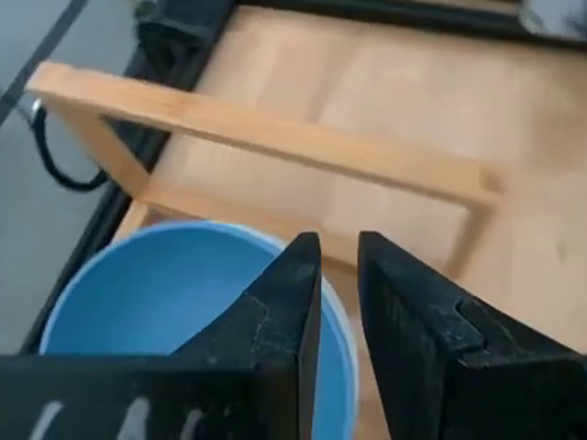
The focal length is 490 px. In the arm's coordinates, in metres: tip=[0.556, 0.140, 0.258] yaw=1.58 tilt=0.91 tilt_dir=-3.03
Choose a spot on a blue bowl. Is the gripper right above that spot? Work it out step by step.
Blue bowl: at (165, 280)
Spot straight below the gripper: (363, 365)
Gap right in the image: about -0.101 m
Gap up in the image: about 0.047 m
Image right, in the arm's axes = (cos(yaw), sin(yaw)) = (cos(1.58), sin(1.58)) = (-0.009, 1.000)
Image up, in the arm's axes = (-sin(yaw), cos(yaw)) = (-1.000, -0.009)
Move = gap right * image right + gap up * image up = -0.101 * (-0.009, 1.000) + 0.047 * (-1.000, -0.009) = (-0.046, -0.101) m
Goal = tip + move = (0.556, 0.140) + (-0.046, -0.101) = (0.510, 0.039) m
Length of the move = sqrt((-0.046)^2 + (-0.101)^2) = 0.111 m
Lined up (within 0.02 m)? 0.111 >= 0.02, so no
